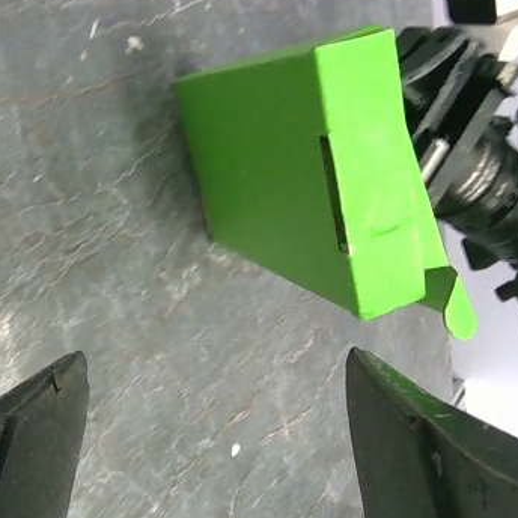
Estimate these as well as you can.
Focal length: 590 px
Operator check: the lime-green thin card paper box seen at x=306, y=163 left or right of TCP?
[A] left
[B] right
Answer:
B
Does the TCP fall short of the lime-green thin card paper box seen at x=306, y=163 after 10 centimeters along its heading?
[A] Yes
[B] No
Answer:
B
